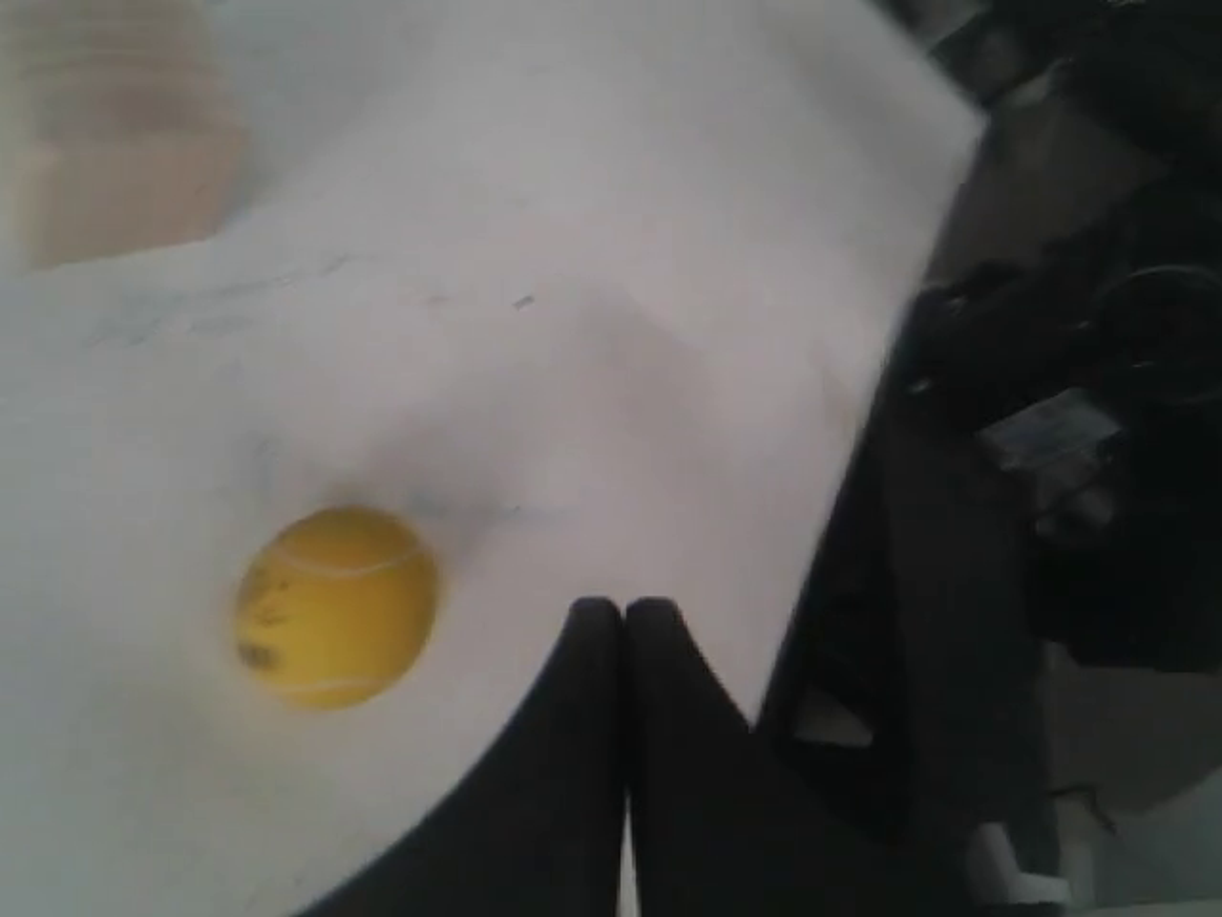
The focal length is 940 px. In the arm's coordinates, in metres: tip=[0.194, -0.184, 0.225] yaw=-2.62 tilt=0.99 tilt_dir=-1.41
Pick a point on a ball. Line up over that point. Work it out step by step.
Ball: at (333, 606)
Going straight down, the gripper lands at: (274, 849)
Error right in the image ≈ -0.004 m
Error up in the image ≈ 0.058 m
Image right, in the arm's axes = (cos(yaw), sin(yaw)) = (cos(-2.62), sin(-2.62)) = (-0.867, -0.498)
Image up, in the arm's axes = (-sin(yaw), cos(yaw)) = (0.498, -0.867)
Move = error right * image right + error up * image up = -0.004 * (-0.867, -0.498) + 0.058 * (0.498, -0.867) = (0.032, -0.048) m
New position = tip + move = (0.194, -0.184) + (0.032, -0.048) = (0.226, -0.232) m
Length of the move = sqrt(0.032^2 + (-0.048)^2) = 0.058 m
Lined up already (within 0.02 m)? 0.058 >= 0.02, so no
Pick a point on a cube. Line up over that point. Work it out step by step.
Cube: at (115, 153)
Going straight down, the gripper lands at: (274, 849)
Error right in the image ≈ -0.092 m
Error up in the image ≈ 0.183 m
Image right, in the arm's axes = (cos(yaw), sin(yaw)) = (cos(-2.62), sin(-2.62)) = (-0.867, -0.498)
Image up, in the arm's axes = (-sin(yaw), cos(yaw)) = (0.498, -0.867)
Move = error right * image right + error up * image up = -0.092 * (-0.867, -0.498) + 0.183 * (0.498, -0.867) = (0.171, -0.113) m
New position = tip + move = (0.194, -0.184) + (0.171, -0.113) = (0.365, -0.297) m
Length of the move = sqrt(0.171^2 + (-0.113)^2) = 0.205 m
Lined up already (within 0.02 m)? 0.205 >= 0.02, so no
